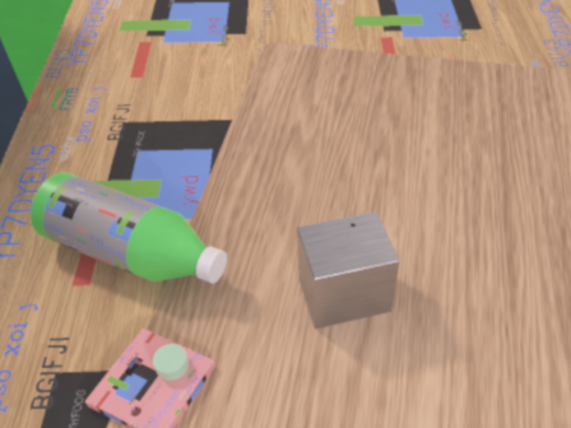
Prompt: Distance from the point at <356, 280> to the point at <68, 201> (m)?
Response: 0.269

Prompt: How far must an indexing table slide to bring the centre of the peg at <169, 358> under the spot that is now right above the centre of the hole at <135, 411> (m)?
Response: 0.046

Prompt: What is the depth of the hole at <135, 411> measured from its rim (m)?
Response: 0.006

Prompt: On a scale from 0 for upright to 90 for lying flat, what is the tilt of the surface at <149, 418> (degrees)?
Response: 90

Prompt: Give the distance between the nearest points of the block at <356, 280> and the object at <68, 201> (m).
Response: 0.064

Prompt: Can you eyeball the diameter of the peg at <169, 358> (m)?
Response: 0.027

